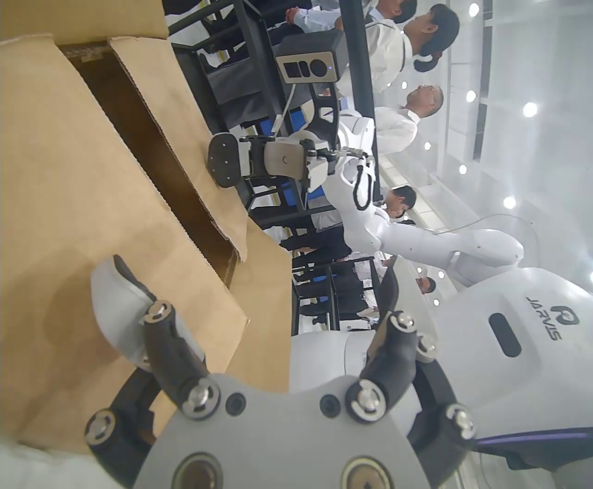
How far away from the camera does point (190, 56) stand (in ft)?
3.08

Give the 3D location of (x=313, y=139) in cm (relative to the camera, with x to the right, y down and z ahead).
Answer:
(3.5, -12.9, 26.0)

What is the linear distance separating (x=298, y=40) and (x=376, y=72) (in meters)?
1.06

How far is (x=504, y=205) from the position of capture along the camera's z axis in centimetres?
415.0

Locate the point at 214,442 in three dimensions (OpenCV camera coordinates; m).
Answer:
(-0.016, 0.045, 0.049)

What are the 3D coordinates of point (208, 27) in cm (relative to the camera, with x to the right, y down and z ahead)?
(-72.7, -214.7, 200.9)

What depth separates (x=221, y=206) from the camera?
262 millimetres

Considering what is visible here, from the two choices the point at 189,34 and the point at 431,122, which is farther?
the point at 431,122

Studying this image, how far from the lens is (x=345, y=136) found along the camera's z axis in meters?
0.31

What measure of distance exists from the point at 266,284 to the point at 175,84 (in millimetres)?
256

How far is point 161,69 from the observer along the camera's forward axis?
0.632 ft

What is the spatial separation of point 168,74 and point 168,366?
257 mm

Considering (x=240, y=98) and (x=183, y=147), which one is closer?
(x=183, y=147)

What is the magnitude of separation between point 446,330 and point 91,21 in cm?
54.4

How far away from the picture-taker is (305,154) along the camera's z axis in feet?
0.78

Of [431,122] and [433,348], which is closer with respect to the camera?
[433,348]

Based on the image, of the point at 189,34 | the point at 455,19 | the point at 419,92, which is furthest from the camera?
the point at 189,34

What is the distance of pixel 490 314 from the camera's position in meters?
0.33

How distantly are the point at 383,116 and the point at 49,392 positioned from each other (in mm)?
1761

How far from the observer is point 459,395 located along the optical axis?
30.1 centimetres

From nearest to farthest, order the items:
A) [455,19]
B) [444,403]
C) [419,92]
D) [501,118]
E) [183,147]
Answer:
[444,403] → [183,147] → [455,19] → [419,92] → [501,118]

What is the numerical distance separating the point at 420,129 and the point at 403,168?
3.274 feet

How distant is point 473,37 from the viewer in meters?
3.80
